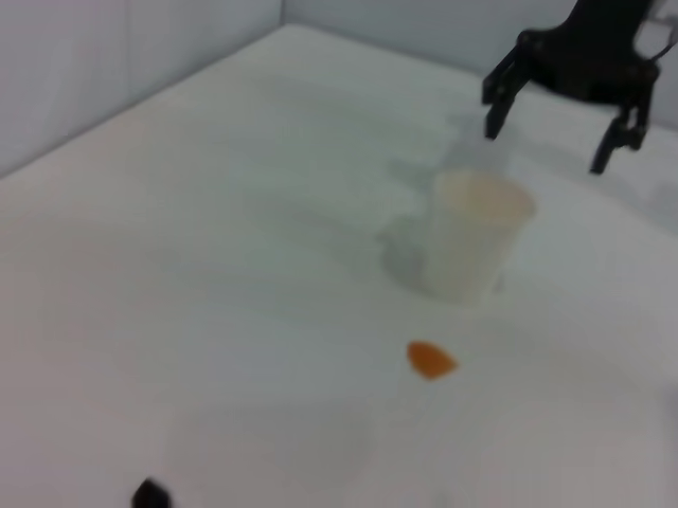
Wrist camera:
Question: If air were blown at the white cup from the photo's middle outward, which way would the white cup be pushed, left or right?
Options: right | left
Answer: right

Question: Reading the image line by line, starting at the top like a page of text, which of the white cup or the orange-brown stain comes later?
Options: the orange-brown stain | the white cup
Answer: the orange-brown stain

Question: If the camera swivels sideways, in which direction, left or right, is the white cup lost before it is ever centred?
Options: left | right
Answer: left

Question: Which of the orange-brown stain or the white cup would throw a shadow covering less area if both stood equally far from a single light?
Options: the white cup | the orange-brown stain
Answer: the orange-brown stain

